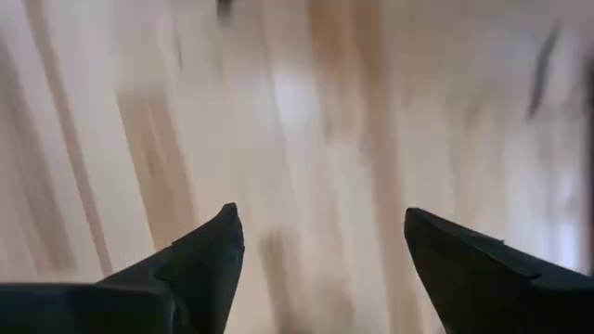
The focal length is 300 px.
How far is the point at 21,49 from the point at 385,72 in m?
0.312

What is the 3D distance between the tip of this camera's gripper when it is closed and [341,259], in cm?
22.6

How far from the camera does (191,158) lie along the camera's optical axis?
0.263 meters

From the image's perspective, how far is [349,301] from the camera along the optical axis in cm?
32.6

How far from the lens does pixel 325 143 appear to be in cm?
30.3

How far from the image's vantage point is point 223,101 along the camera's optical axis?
268mm

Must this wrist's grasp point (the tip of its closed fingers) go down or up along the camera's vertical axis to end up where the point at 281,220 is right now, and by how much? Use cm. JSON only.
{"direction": "down", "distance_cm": 3.2}

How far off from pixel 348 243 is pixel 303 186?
8.2 centimetres

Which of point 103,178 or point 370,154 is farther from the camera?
point 370,154

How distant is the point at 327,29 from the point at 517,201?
1.104 ft

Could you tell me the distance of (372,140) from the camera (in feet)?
1.051

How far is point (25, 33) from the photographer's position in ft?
0.719

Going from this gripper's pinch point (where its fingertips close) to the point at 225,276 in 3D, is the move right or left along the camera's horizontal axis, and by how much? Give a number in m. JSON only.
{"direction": "left", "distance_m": 0.032}

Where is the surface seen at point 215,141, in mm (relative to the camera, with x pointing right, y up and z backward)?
(-75, 24, -269)

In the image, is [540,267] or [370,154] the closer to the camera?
[540,267]

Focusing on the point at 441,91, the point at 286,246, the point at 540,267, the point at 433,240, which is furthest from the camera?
the point at 441,91

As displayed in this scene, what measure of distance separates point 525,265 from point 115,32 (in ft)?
0.956

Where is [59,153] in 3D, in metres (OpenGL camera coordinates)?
(-0.186, 0.012, -0.231)

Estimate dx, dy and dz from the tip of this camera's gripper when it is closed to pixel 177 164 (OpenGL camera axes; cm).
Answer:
(-11.6, 2.2, -15.0)

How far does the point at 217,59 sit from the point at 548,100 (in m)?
0.430

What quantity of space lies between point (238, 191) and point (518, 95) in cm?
37.2

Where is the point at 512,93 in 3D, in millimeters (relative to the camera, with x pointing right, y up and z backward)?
(272, 96, -381)

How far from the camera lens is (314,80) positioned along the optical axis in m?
0.295

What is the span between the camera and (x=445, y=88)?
0.347m

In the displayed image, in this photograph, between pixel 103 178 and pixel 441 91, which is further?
pixel 441 91

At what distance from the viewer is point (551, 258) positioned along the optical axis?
43.1 cm

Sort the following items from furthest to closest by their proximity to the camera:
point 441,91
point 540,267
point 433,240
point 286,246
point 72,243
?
point 441,91 → point 286,246 → point 72,243 → point 433,240 → point 540,267
